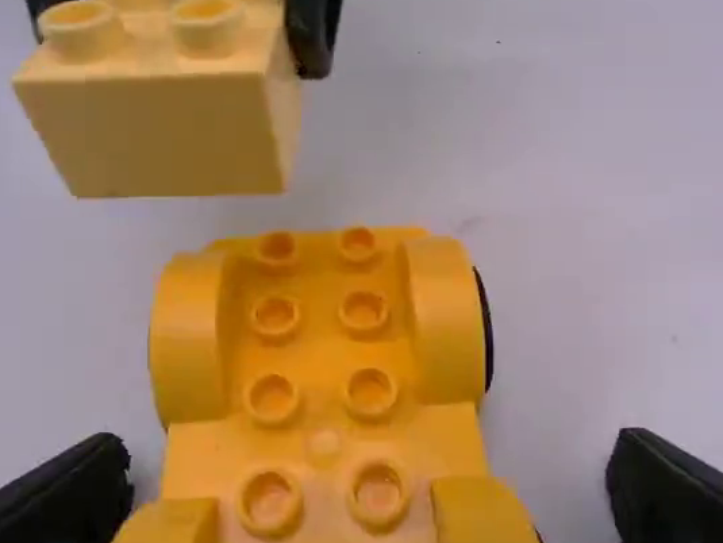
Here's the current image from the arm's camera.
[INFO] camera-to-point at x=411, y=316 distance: 4 inches.
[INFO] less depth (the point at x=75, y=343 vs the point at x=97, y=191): The point at x=97, y=191.
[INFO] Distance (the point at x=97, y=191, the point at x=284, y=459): 2 inches.
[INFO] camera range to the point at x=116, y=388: 5 inches.
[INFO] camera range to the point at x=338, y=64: 8 inches.
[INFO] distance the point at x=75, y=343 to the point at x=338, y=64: 5 inches.
